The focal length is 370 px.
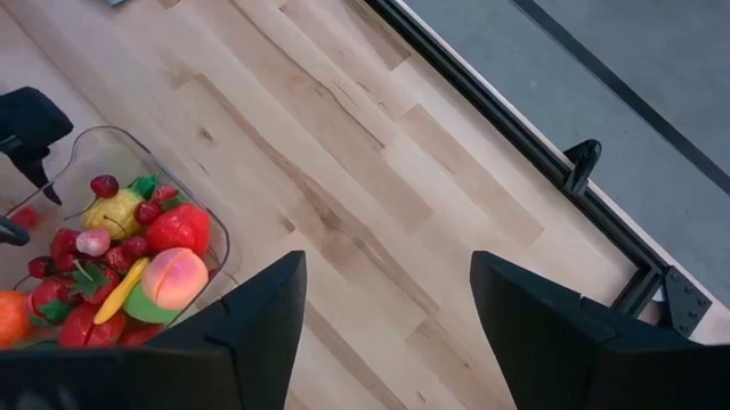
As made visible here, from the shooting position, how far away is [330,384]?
0.389 meters

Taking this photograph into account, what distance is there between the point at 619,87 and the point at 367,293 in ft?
5.496

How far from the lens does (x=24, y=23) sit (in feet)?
1.450

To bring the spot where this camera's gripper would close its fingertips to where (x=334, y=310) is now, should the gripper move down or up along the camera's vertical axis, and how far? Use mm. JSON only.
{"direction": "down", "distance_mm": 97}

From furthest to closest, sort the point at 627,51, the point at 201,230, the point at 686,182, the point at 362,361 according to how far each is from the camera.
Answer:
the point at 627,51 → the point at 686,182 → the point at 362,361 → the point at 201,230

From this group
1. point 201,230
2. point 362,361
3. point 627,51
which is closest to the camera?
point 201,230

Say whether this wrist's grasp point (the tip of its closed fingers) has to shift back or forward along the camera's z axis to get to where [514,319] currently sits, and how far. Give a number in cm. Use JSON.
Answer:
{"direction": "back", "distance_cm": 2.4}

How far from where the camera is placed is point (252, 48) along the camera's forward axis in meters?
0.468

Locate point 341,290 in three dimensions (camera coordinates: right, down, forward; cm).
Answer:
(-2.4, 9.5, 41.3)

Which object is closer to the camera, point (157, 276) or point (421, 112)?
point (157, 276)

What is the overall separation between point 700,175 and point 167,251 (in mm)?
1931

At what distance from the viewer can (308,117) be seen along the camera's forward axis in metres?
0.455

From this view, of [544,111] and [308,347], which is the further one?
[544,111]

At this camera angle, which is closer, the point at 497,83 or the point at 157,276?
the point at 157,276

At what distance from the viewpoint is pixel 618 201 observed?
141.3cm

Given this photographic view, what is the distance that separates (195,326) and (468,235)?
41.2cm

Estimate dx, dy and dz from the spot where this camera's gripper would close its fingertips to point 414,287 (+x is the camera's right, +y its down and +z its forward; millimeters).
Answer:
(48, 75, 313)

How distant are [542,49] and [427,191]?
4.728ft

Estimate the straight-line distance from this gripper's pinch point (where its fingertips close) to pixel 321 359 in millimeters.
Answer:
325

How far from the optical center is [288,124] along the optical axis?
1.476 ft

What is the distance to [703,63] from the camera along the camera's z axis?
5.364 feet

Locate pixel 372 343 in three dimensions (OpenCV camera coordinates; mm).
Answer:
(10, 150, 404)

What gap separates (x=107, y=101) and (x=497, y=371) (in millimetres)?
542

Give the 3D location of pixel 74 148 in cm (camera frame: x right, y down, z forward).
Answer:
(-32.4, -6.3, 41.5)

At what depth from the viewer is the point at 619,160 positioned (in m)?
1.463

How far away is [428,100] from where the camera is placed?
0.478 meters

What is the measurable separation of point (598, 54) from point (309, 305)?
1.761m
